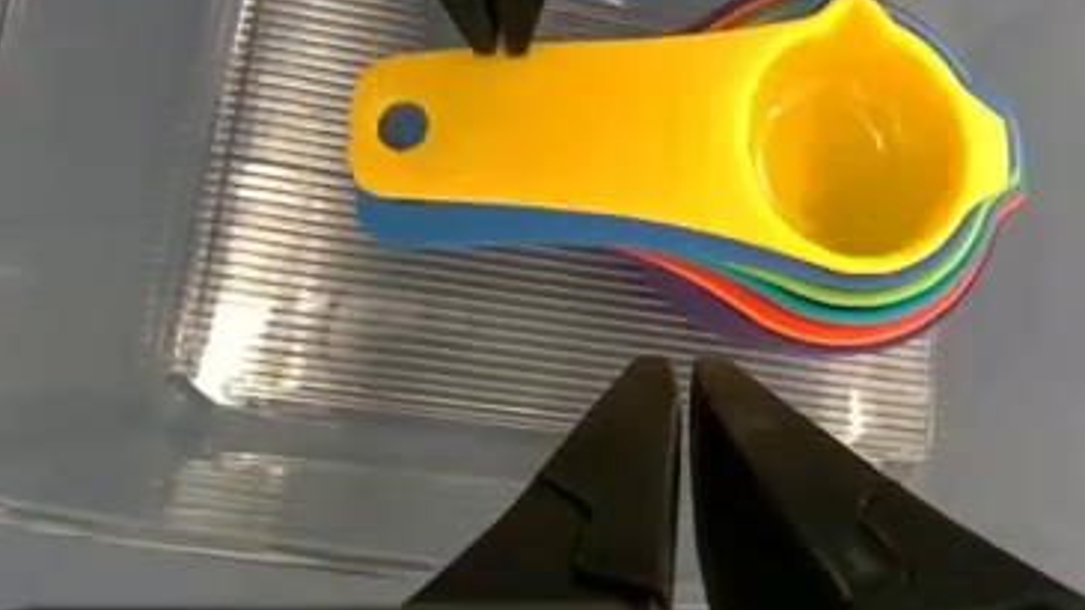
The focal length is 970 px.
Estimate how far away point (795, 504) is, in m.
0.070
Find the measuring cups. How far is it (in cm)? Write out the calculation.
Pixel: (691, 162)
Edges: (396, 56), (1018, 204)
Apparent size = √((1018 - 396)² + (204 - 56)²) = 639 px
True size ≈ 13.6 cm
Distance from the camera = focal length × true size / apparent size = 970 × 13.6 / 639 = 20.6 cm
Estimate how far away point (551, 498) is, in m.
0.072
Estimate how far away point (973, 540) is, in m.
0.065
